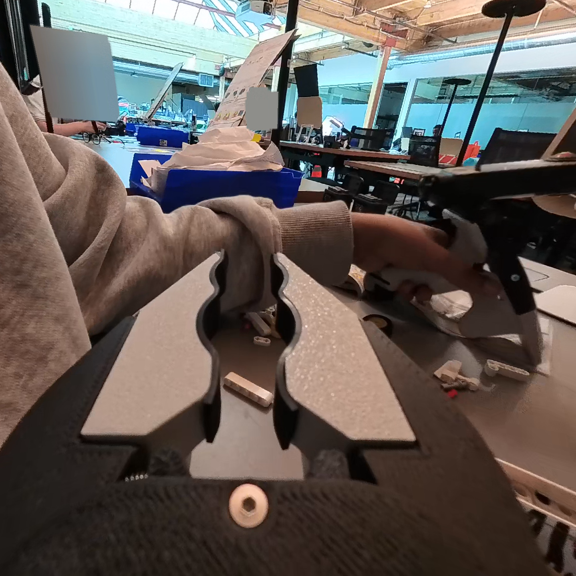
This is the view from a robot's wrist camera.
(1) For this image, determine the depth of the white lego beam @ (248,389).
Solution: 228 millimeters.
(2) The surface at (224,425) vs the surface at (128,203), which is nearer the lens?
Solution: The surface at (224,425).
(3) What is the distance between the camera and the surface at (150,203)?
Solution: 269 millimeters.
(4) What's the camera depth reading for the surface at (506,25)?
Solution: 2749 millimeters.
